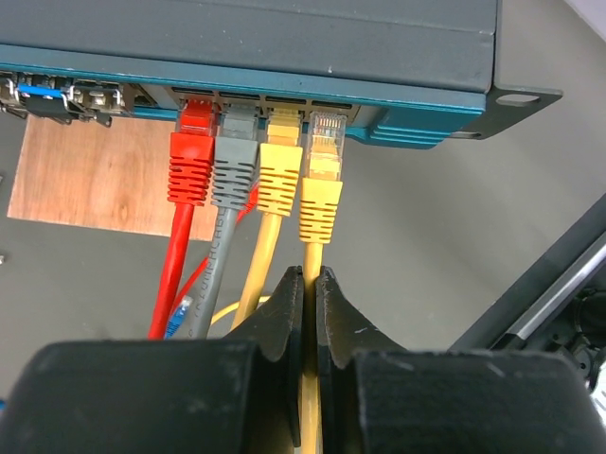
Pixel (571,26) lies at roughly 17 inches from the camera.
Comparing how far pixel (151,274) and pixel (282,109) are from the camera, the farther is pixel (151,274).
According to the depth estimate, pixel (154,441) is 1 inch from the camera.
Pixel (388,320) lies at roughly 15 inches from the camera.
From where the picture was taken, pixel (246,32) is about 4 inches away.
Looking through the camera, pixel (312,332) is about 4 inches away.
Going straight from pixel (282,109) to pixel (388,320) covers 13 inches.
